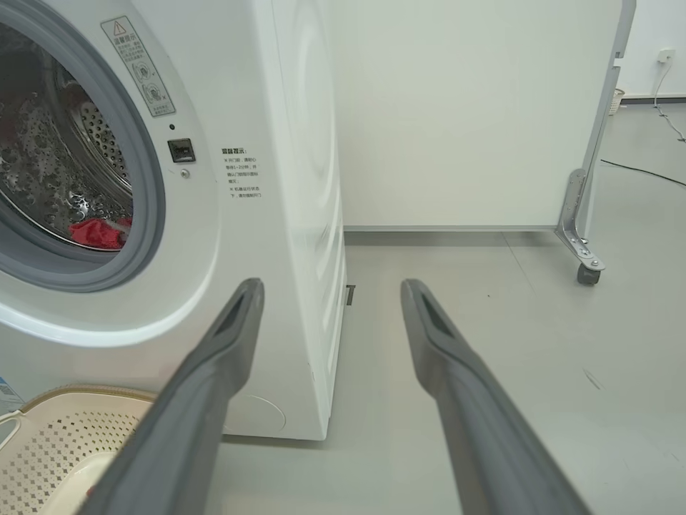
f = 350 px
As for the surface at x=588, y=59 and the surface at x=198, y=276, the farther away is the surface at x=588, y=59.
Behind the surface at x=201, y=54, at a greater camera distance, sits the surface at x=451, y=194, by 657 mm.
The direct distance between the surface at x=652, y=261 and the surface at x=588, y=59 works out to 504 mm.
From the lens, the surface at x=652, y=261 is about 889 mm away.
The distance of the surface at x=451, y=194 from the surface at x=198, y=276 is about 713 mm.
